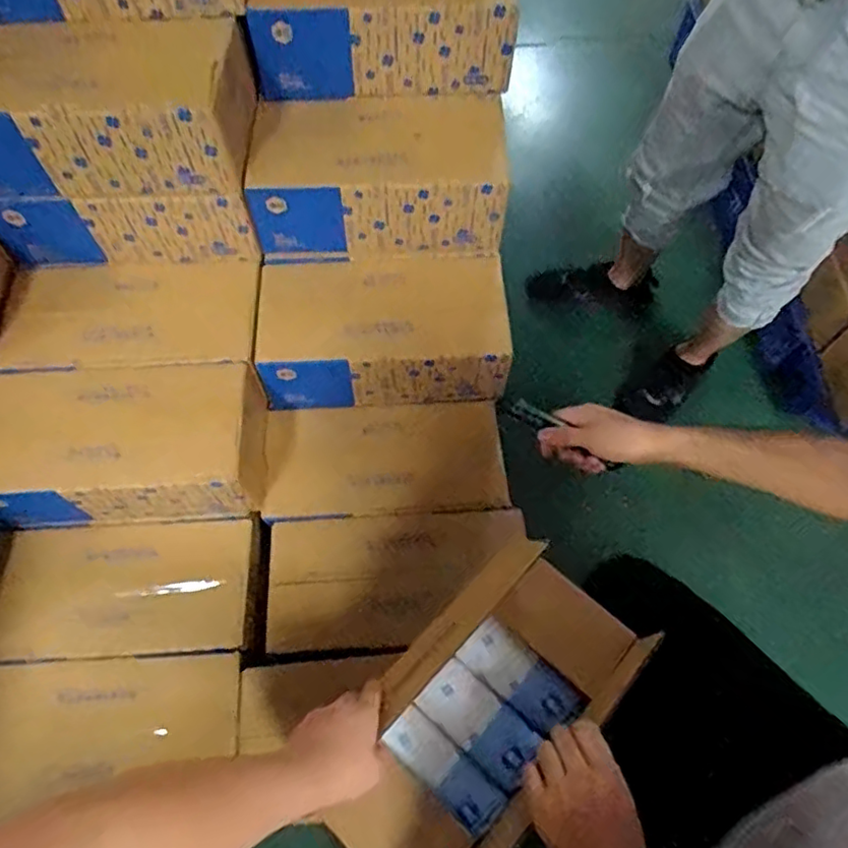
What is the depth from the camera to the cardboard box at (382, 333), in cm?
85.5
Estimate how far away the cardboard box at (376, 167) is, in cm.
82.3
